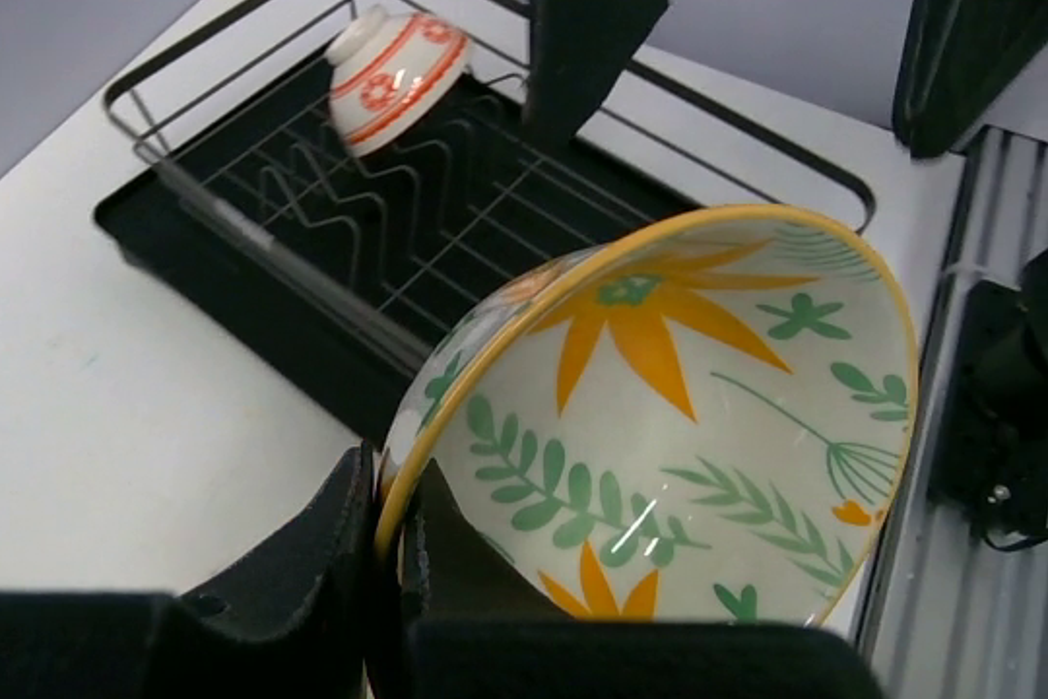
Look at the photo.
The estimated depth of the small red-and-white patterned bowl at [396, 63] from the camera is 477 millimeters.
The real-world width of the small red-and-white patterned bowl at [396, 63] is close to 93 millimeters.
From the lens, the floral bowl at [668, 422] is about 181 millimeters away.
